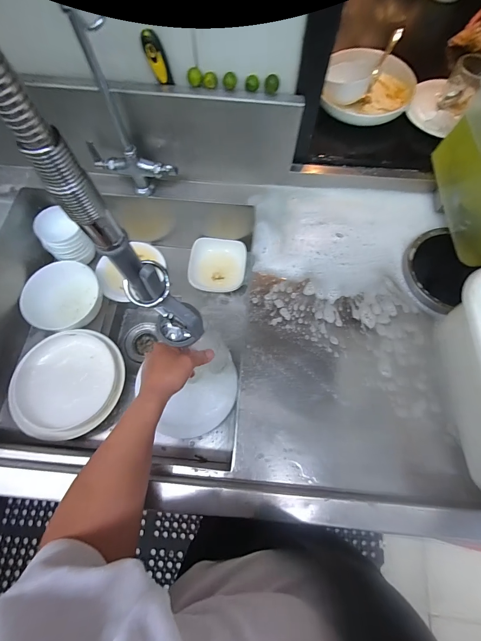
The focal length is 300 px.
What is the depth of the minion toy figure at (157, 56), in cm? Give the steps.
Endpoints: (145, 28), (166, 85)
Physical span ~ 10.4 cm
Apparent span = sqrt((166 - 145)**2 + (85 - 28)**2) = 61 px
Depth = focal length * physical span / apparent span = 300 * 10.4 / 61 = 51.1 cm
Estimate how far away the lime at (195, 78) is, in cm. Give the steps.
Endpoints: (194, 66), (194, 88)
Physical span ~ 3.9 cm
Apparent span = 88 - 66 = 22 px
Depth = focal length * physical span / apparent span = 300 * 3.9 / 22 = 53.2 cm
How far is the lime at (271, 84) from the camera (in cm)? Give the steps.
Endpoints: (272, 73), (272, 96)
Physical span ~ 4.0 cm
Apparent span = 96 - 73 = 23 px
Depth = focal length * physical span / apparent span = 300 * 4.0 / 23 = 52.2 cm
